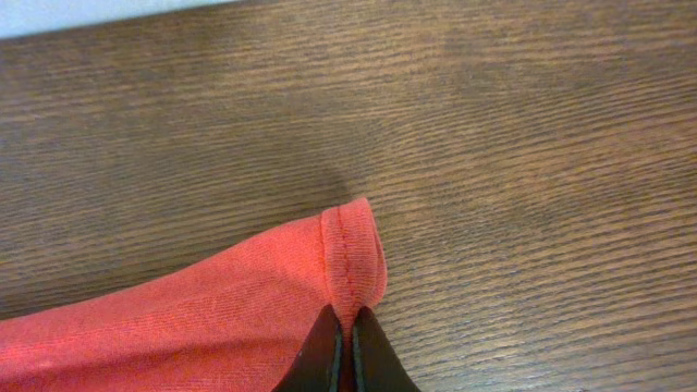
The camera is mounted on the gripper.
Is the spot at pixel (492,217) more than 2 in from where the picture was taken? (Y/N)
Y
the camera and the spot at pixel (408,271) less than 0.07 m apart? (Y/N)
N
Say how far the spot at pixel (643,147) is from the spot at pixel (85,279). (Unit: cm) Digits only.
20.1
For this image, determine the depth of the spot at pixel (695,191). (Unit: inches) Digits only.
4.8
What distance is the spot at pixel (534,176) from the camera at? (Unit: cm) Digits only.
12.3
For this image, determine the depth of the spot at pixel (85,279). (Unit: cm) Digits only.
12.1
